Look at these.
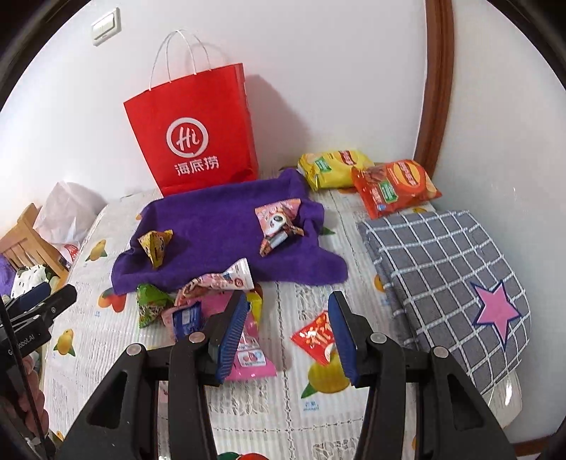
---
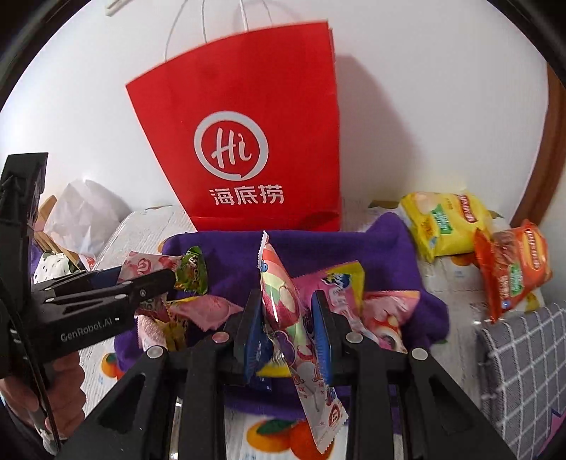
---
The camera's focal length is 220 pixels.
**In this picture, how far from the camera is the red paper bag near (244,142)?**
The camera is 200 millimetres from the red paper bag near (244,142).

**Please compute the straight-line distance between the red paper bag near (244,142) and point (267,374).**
Close to 214 millimetres.

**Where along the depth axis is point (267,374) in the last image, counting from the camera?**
I'd estimate 151 millimetres.

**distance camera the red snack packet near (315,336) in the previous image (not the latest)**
246 millimetres, roughly.

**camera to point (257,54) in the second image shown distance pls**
That's 132 millimetres.

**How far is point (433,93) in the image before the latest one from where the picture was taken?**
Point (433,93) in the image before the latest one sits about 368 millimetres away.

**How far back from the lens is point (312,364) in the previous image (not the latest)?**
227 millimetres or so.

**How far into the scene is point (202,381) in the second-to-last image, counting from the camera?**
The camera is 60 millimetres from point (202,381) in the second-to-last image.

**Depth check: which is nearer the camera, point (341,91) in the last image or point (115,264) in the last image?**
Point (341,91) in the last image is closer to the camera.

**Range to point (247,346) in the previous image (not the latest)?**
That's 211 millimetres.

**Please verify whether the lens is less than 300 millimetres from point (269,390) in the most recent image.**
Yes

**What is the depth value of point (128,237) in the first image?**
That's 398 millimetres.

